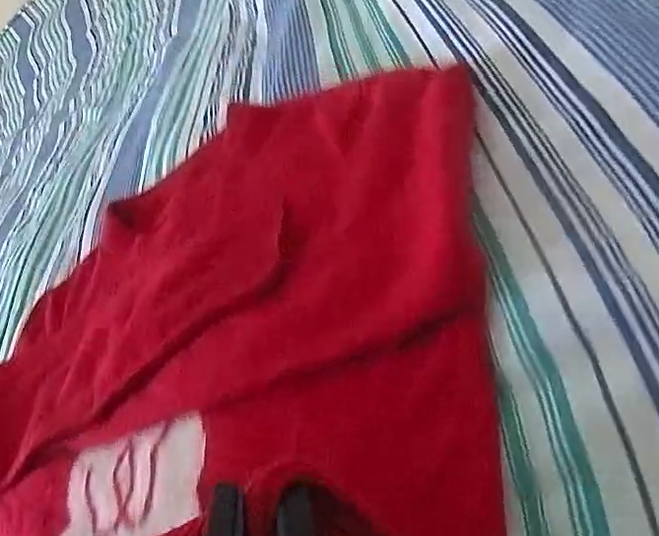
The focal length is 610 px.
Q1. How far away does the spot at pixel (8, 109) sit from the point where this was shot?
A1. 54.7 inches.

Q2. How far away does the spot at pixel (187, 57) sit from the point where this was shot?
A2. 28.2 inches.

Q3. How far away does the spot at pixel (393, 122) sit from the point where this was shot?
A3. 12.7 inches.

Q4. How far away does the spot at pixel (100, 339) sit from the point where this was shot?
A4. 14.3 inches.

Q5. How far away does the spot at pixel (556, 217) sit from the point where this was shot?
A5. 9.3 inches.

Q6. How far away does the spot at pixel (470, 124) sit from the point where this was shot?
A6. 11.4 inches.

